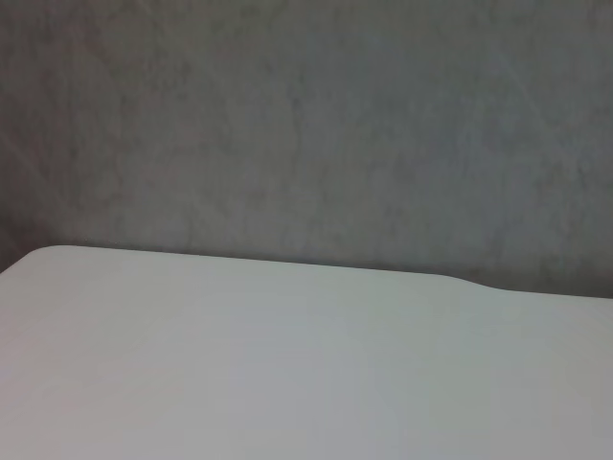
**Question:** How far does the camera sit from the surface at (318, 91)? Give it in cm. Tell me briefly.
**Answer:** Around 52.6 cm.

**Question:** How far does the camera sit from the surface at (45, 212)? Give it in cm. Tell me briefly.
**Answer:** Around 57.8 cm.

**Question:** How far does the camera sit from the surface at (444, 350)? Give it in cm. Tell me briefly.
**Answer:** Around 43.1 cm.

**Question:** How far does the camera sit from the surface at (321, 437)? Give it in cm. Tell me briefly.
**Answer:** Around 32.9 cm.

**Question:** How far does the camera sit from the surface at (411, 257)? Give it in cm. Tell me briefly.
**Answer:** Around 58.1 cm.

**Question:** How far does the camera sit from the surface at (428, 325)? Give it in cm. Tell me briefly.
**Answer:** Around 46.8 cm.

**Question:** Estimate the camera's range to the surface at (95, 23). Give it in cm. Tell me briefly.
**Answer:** It's about 51.4 cm away.

